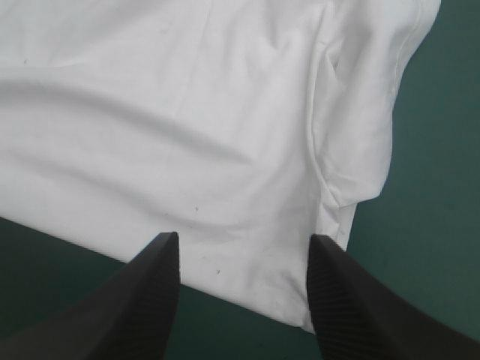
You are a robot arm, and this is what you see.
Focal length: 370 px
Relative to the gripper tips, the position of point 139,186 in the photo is higher.
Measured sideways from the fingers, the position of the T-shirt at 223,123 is 14 mm to the left.
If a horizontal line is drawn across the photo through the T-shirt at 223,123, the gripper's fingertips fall below it.
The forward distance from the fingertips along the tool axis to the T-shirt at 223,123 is 187 mm.
